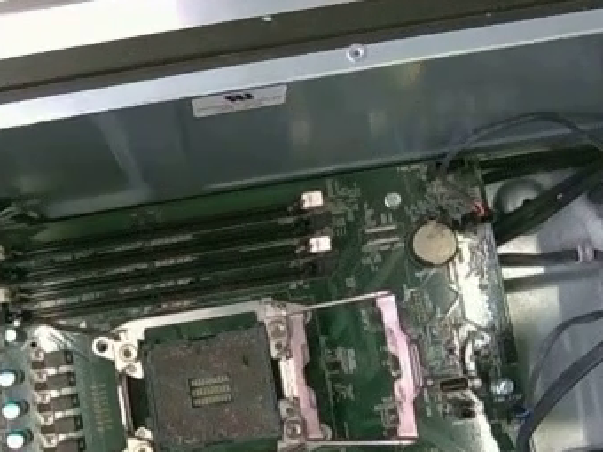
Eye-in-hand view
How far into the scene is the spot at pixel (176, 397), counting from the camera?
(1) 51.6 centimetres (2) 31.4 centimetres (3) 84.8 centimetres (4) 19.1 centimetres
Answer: (2)
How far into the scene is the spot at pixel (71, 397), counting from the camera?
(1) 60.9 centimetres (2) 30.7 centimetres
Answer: (2)
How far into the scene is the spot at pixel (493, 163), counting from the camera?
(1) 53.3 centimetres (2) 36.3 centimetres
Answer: (2)
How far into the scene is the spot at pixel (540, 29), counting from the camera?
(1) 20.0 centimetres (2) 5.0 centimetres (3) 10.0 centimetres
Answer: (1)
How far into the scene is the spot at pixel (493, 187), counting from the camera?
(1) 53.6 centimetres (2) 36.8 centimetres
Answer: (2)
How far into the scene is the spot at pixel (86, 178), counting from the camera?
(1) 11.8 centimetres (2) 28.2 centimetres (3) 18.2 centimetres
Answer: (2)
